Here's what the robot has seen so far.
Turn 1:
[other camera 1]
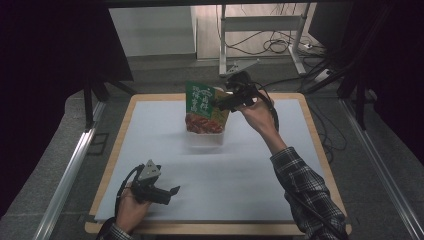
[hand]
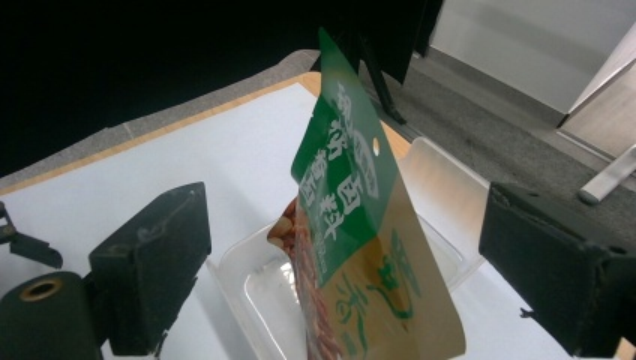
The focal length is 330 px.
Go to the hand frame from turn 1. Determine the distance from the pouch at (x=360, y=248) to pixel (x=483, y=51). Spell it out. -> One hundred eighty-one centimetres
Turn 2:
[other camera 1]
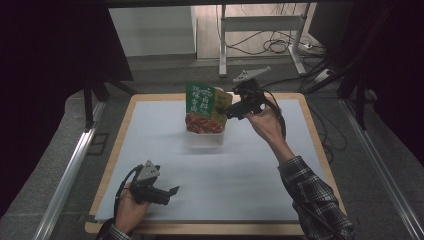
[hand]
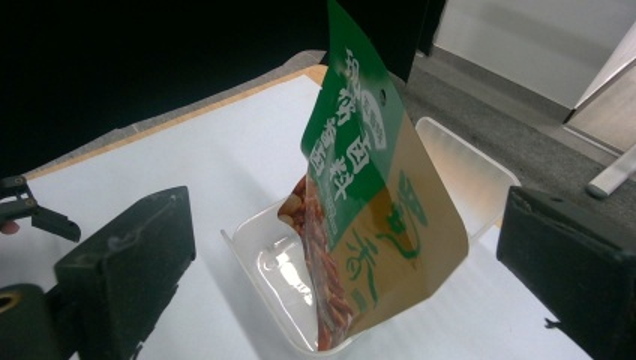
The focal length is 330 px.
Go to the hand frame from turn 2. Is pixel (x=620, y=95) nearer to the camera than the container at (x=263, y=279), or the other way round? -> The container at (x=263, y=279)
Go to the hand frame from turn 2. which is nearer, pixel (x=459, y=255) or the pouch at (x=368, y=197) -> Pixel (x=459, y=255)
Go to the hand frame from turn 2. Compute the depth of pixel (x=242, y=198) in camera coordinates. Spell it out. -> Thirty-eight centimetres
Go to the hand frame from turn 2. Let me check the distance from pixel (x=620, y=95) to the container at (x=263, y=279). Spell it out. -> Two hundred twelve centimetres
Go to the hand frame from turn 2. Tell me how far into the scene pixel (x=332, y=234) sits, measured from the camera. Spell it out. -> Twenty-two centimetres
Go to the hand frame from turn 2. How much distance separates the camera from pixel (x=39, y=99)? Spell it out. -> One hundred seven centimetres
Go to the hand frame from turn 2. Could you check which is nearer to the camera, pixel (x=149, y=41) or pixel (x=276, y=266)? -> Pixel (x=276, y=266)
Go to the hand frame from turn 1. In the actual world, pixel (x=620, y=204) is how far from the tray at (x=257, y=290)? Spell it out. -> One hundred forty-nine centimetres
